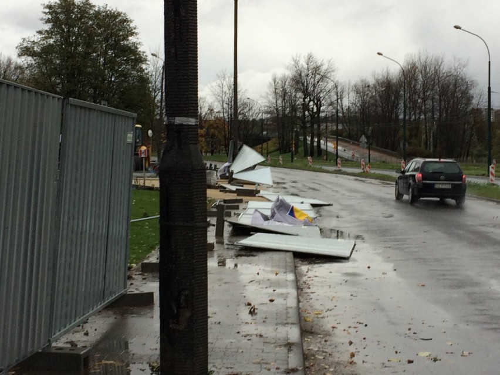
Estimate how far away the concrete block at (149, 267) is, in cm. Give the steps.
Edge pixels: (140, 267), (159, 267)
Actual span ≈ 23.7 cm
Span in the image = 159 - 140 = 19 px
Focal length ≈ 740 px
Depth = focal length * actual span / span in the image = 740 * 23.7 / 19 = 923.1 cm
